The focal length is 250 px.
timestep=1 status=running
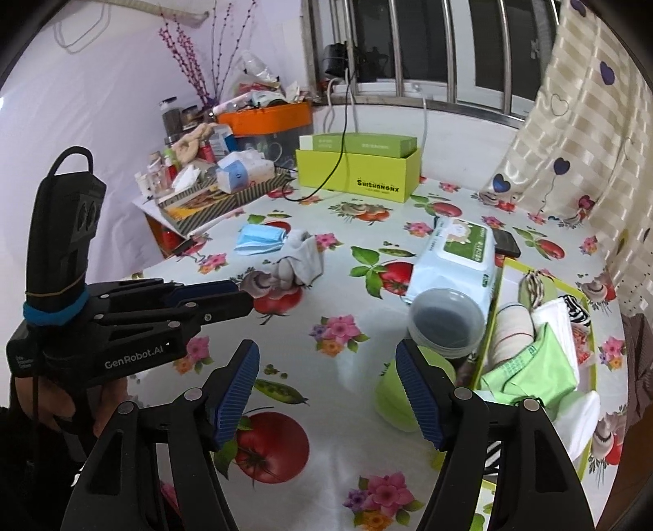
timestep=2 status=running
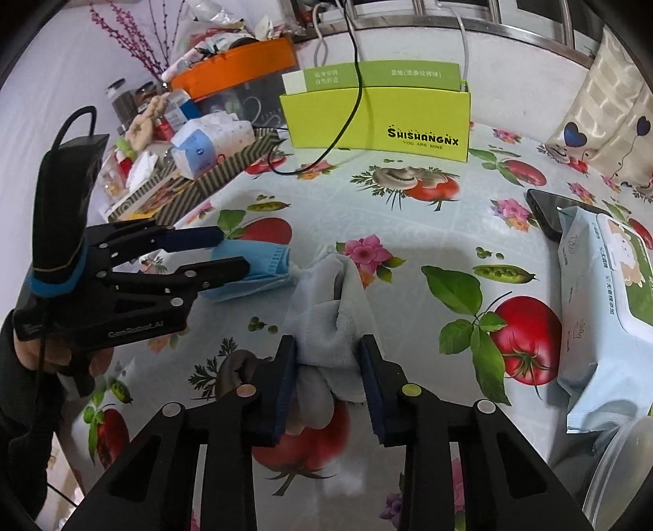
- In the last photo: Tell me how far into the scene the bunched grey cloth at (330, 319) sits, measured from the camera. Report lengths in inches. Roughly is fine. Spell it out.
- Five inches.
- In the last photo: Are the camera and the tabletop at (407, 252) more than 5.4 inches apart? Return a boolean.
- True
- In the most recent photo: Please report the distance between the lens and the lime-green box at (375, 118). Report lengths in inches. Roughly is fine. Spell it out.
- Eleven inches.
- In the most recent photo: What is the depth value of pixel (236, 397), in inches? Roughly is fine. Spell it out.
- Three inches.
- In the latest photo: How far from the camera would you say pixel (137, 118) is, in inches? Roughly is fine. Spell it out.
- Seventeen inches.
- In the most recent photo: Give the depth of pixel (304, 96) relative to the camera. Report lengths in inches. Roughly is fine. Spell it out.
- Eleven inches.
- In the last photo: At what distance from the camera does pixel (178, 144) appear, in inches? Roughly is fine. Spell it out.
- Thirteen inches.
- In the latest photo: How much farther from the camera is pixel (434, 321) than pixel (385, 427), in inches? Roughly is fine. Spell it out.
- Three inches.
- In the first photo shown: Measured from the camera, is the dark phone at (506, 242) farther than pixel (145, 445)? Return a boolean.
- True
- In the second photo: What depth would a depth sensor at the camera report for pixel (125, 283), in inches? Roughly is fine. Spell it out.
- Four inches.
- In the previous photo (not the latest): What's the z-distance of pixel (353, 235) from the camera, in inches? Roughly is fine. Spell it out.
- Sixteen inches.
